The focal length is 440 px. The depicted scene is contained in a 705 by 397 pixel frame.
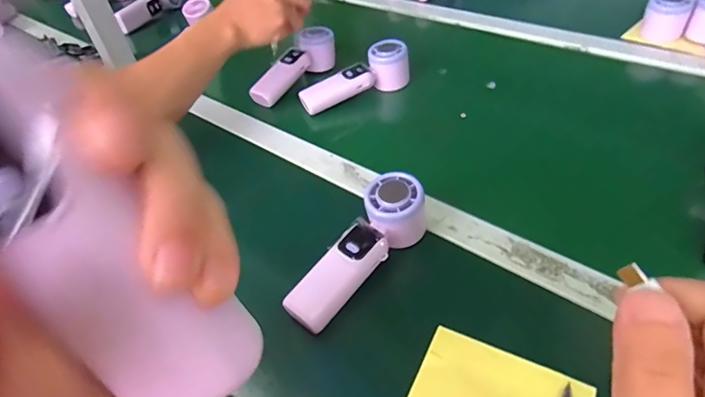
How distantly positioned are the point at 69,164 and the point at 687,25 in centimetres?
82.1

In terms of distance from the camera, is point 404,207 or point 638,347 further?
point 404,207

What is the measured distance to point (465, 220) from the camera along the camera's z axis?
450 millimetres

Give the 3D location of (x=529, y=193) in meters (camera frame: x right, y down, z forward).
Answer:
(0.238, -0.007, 0.597)

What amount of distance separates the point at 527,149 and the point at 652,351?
1.613 feet

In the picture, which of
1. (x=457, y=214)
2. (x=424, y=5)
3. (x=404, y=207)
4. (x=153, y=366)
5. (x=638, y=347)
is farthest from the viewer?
(x=424, y=5)

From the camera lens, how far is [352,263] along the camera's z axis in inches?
15.41

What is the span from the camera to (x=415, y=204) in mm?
407

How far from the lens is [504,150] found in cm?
60.1

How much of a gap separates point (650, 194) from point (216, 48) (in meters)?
0.578

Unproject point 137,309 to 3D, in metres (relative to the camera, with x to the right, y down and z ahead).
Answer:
(-0.051, 0.027, 0.106)

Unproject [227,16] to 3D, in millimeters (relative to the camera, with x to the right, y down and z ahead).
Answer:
(-156, -227, 556)

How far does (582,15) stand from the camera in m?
0.879

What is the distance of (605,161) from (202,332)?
600mm

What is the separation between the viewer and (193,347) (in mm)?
117

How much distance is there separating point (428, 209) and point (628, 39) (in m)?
0.498

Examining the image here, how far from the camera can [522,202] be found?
59.8cm

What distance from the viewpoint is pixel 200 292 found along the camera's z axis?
113 millimetres

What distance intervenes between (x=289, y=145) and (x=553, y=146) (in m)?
0.351

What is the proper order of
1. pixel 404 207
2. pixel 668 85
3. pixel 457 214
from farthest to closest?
pixel 668 85
pixel 457 214
pixel 404 207

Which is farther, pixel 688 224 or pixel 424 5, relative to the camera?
pixel 424 5

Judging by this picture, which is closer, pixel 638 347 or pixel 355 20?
pixel 638 347

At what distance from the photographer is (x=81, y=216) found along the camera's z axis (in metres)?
0.101
